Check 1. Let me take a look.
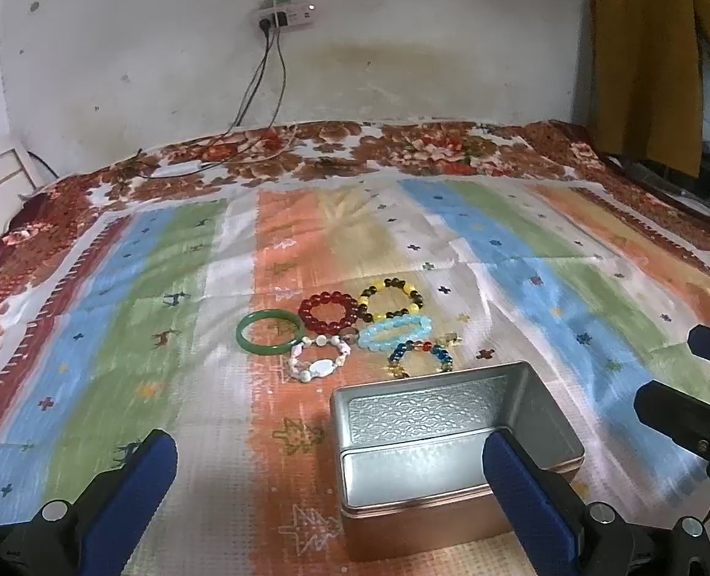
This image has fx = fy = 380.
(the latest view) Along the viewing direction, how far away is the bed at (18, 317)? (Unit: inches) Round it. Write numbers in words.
sixteen inches
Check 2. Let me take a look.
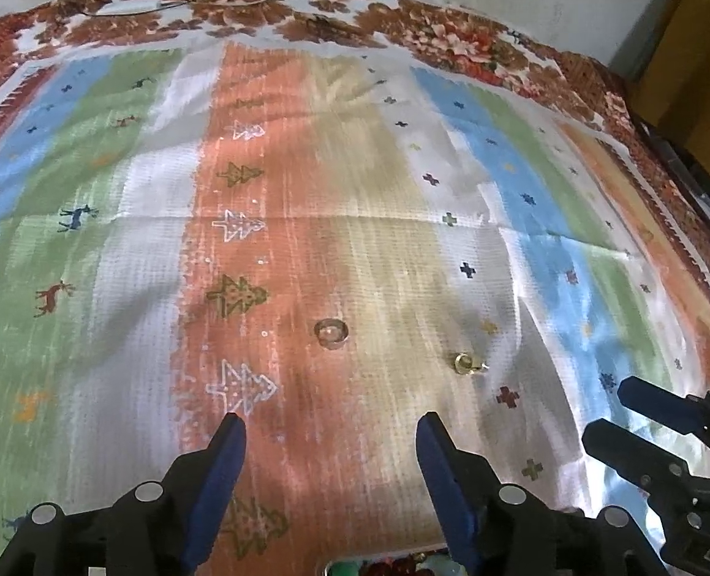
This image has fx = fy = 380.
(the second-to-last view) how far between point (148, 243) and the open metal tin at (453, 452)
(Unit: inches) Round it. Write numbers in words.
twenty-three inches
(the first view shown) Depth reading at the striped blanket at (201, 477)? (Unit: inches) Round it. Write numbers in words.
nine inches
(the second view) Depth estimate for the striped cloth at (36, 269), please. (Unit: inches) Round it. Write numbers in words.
eight inches
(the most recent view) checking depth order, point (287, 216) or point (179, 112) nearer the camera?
point (287, 216)
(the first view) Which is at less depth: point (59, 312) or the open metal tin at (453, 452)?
the open metal tin at (453, 452)
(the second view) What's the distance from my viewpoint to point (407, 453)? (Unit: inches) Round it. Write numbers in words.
eight inches
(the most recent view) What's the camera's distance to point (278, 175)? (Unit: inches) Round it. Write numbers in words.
thirteen inches
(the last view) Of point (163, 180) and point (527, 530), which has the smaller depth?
point (527, 530)
